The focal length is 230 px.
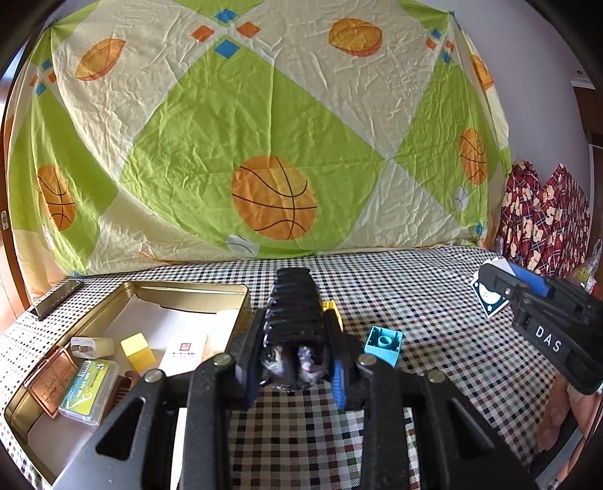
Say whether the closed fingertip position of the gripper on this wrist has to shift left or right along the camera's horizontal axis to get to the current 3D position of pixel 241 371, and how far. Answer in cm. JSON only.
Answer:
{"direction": "left", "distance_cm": 1.9}

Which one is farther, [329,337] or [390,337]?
[390,337]

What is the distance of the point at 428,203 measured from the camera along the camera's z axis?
0.470 meters

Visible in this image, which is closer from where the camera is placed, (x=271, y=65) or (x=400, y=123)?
(x=271, y=65)

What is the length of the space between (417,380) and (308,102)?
43.7 centimetres

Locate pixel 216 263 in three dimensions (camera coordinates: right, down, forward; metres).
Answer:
(-0.165, 0.012, 0.469)

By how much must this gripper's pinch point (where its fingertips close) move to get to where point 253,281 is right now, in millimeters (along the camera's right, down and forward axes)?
(-72, 7, 261)

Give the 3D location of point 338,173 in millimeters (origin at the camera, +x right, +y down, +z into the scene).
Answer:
(82, -160, 412)

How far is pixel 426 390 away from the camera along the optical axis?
2.32 inches

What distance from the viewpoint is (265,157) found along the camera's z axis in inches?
14.81

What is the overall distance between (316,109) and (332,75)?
0.287ft

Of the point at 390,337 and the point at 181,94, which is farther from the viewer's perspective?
the point at 181,94

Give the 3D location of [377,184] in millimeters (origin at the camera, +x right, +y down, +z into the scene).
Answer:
(170, -150, 434)

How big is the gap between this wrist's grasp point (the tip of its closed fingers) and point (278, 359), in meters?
0.052

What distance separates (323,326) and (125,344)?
21.9 cm

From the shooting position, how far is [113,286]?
36.3 centimetres

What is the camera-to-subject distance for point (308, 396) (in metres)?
0.179

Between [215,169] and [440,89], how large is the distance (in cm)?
57.0

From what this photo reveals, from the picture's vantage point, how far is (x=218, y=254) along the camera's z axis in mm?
454

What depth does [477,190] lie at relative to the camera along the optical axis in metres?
0.474

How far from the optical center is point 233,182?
0.382m

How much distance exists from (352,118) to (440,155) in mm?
245

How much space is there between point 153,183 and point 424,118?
59.4 cm

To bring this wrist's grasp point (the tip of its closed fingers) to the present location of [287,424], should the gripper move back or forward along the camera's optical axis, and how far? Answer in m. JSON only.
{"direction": "forward", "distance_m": 0.020}

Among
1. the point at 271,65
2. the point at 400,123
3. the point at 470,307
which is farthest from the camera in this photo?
the point at 400,123

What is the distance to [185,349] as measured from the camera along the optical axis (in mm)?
189

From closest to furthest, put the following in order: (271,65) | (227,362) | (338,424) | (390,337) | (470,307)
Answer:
(227,362) < (338,424) < (390,337) < (470,307) < (271,65)
